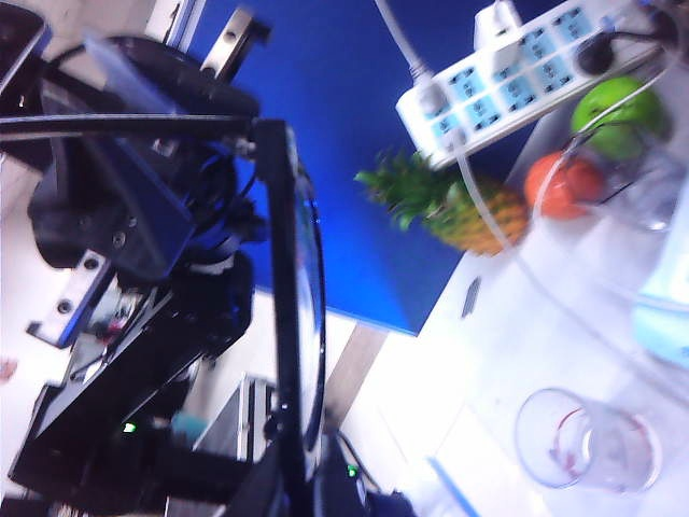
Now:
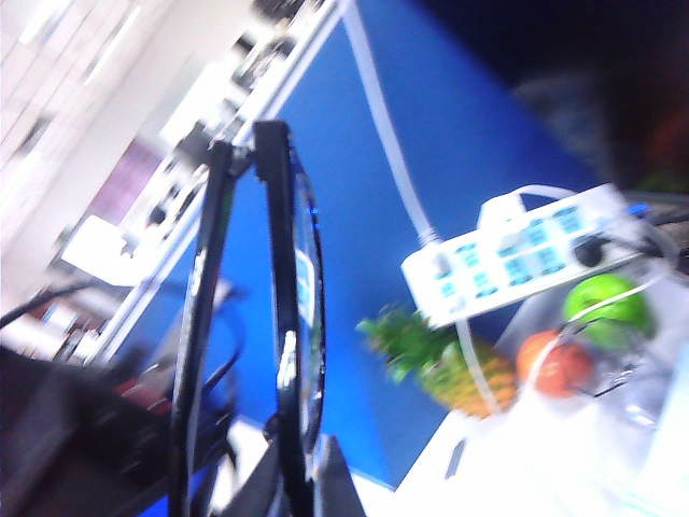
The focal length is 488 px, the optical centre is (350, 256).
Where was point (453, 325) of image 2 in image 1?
[455, 163]
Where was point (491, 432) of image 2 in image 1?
[504, 266]
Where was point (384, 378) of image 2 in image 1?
[390, 228]
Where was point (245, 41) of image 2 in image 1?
out of view
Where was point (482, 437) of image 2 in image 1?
[496, 273]
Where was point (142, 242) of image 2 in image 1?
hidden
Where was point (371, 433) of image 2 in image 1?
[387, 285]
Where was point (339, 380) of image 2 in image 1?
[347, 238]
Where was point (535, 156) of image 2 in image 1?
out of view
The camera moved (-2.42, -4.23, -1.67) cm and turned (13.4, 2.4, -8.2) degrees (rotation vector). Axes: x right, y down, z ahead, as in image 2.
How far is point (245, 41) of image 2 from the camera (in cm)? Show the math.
In image 1: out of view, so can't triangulate
Depth by eye ≈ 459.6 cm
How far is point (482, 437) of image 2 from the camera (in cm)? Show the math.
In image 1: (496, 273)
Lens distortion: small
Without the rotation = (496, 273) rotated by (-13.4, -2.4, 8.2) degrees = (467, 409)
Shift in y = 409 − 437 = -28 px
Pixels from centre = 409 − 256 = 153 px
Depth = (focal length × move down − pixels from centre × move ahead) / shift = (488 × (-4.23) − 153 × (-1.67)) / (-28) = (-2064.24 − (-255.51)) / (-28) = -1808.73 / (-28) = 64.6 cm
